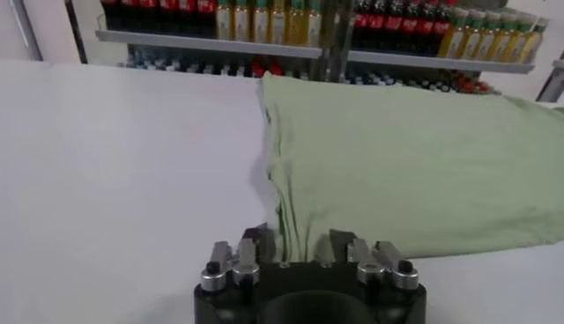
In this image, which is closer: pixel <3, 105> or pixel <116, 248>? pixel <116, 248>
How far into the scene is pixel <234, 41>, counting from the camera? Use cm. Round it. 116
Please tell me the depth of pixel <345, 38> as seen from the camera. Use cm. Round it. 109
Depth order question: does pixel <125, 75> come after pixel <387, 127> going away from the camera? Yes.
i need the depth for pixel <70, 171>
Use cm. Round it. 29
Checking: how far is pixel <234, 41> from pixel <70, 171>? Use cm. Round it. 101
